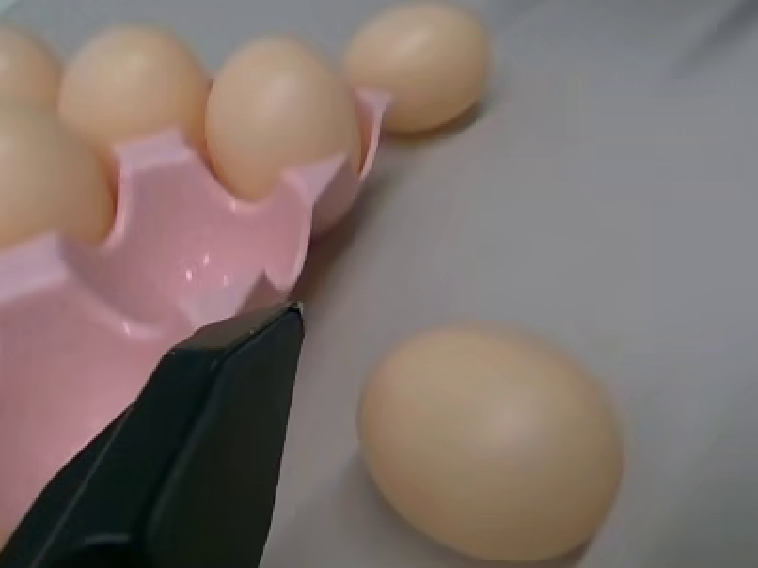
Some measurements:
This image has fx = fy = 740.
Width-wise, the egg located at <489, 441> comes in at 4.3 cm.
